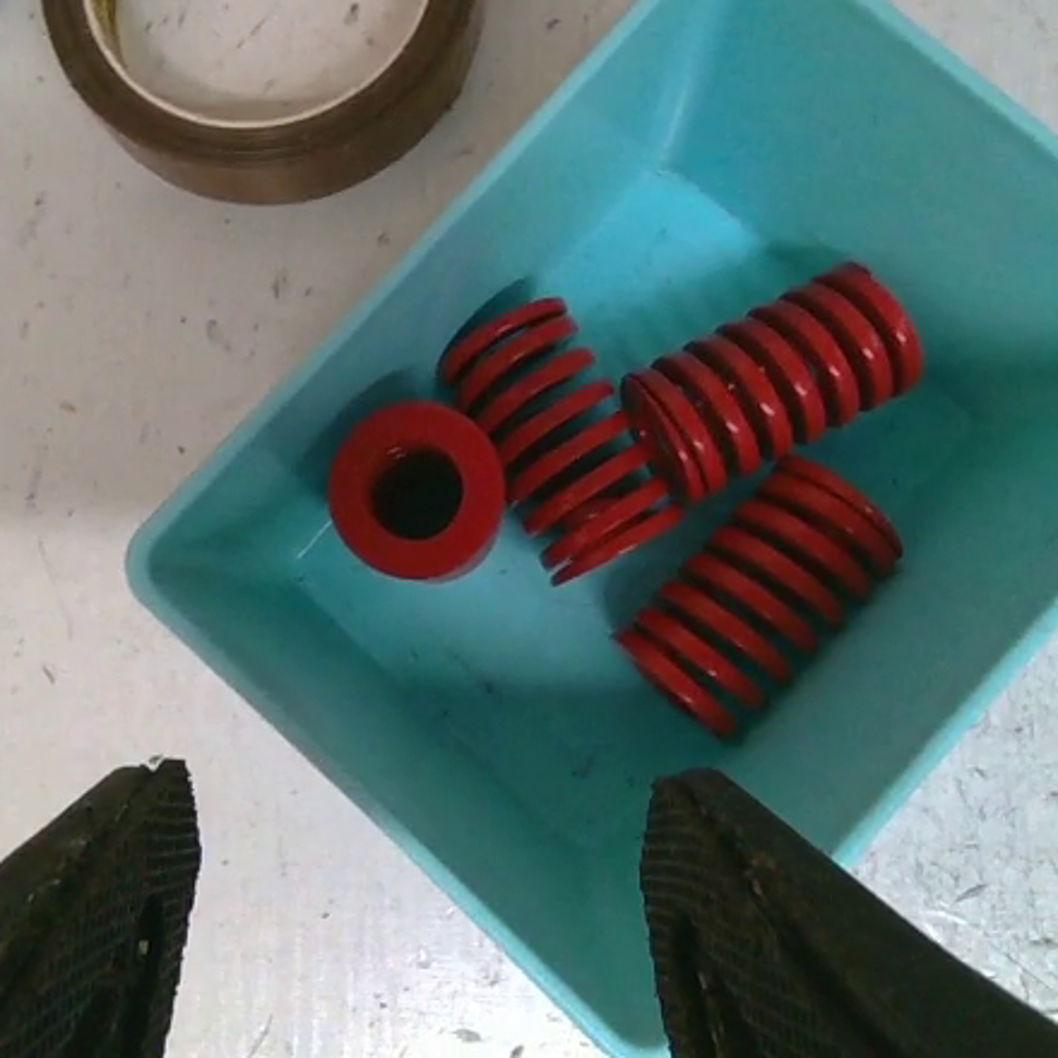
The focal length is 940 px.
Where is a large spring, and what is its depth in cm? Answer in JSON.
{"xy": [806, 547], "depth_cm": 17.2}
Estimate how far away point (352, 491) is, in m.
0.157
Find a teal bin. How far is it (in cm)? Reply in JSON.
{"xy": [763, 131], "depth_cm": 18.0}
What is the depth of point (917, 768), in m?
0.130
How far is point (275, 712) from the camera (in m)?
0.136
